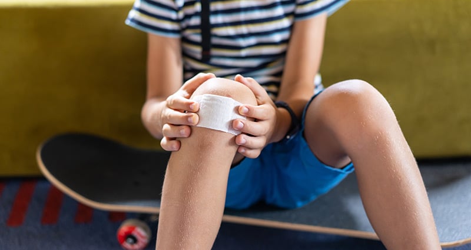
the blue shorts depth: 1052 mm
